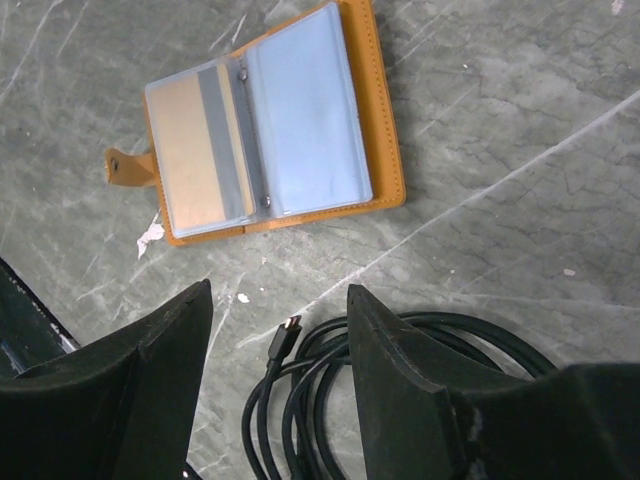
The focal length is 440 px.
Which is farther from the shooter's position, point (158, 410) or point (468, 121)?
point (468, 121)

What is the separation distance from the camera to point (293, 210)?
0.753 feet

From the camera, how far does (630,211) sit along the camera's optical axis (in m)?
0.183

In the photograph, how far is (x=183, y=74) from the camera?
24.5cm

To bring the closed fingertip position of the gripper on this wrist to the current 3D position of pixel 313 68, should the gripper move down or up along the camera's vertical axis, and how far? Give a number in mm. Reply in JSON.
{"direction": "up", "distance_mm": 100}

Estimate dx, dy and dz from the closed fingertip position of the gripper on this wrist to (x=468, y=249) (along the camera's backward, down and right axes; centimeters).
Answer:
(-6.1, -1.4, 8.5)

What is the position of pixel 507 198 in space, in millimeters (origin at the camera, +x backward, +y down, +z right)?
(-201, -19, 84)

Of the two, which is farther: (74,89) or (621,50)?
(74,89)

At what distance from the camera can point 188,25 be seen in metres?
0.260

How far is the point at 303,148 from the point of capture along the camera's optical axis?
21.9cm

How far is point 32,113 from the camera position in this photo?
330 millimetres

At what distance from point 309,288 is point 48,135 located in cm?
24.6

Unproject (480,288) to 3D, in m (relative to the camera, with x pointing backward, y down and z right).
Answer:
(-0.210, 0.023, 0.075)

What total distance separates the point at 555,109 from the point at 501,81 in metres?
0.026

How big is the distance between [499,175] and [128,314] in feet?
0.856

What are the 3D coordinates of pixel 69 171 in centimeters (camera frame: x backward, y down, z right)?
(-31.9, -5.2, -19.2)

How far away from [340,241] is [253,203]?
5.2 cm

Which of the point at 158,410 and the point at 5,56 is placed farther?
the point at 5,56

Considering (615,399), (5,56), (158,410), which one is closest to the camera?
(615,399)

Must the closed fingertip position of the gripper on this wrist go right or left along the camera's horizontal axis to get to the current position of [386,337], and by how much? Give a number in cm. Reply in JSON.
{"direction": "right", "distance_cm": 2.9}

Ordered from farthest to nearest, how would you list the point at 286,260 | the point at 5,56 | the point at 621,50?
1. the point at 5,56
2. the point at 286,260
3. the point at 621,50

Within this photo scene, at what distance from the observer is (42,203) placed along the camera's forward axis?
33.7 cm

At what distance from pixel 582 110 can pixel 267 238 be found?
0.165 m

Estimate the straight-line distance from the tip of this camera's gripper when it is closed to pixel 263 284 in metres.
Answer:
0.112

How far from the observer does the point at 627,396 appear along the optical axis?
0.033m

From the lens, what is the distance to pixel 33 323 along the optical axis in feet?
1.181

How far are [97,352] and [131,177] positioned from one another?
206 millimetres
